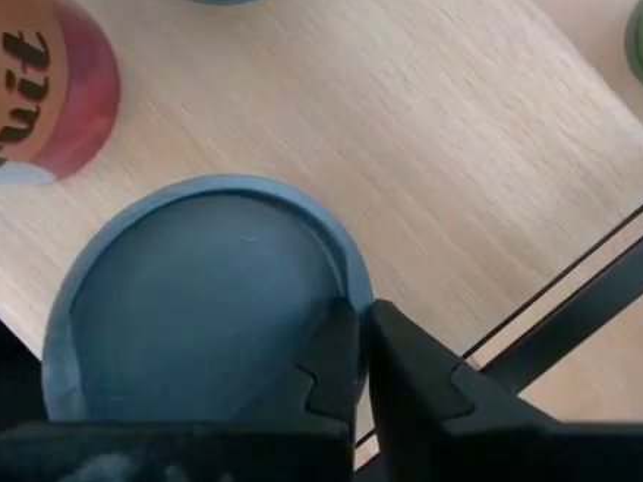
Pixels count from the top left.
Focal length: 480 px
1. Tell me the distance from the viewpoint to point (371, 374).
approx. 9 cm
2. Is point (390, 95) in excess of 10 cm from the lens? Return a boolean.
true
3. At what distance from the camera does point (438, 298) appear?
approx. 15 cm
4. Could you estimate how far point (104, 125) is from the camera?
approx. 15 cm
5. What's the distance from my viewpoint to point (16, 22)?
approx. 10 cm
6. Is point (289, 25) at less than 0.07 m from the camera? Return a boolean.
false
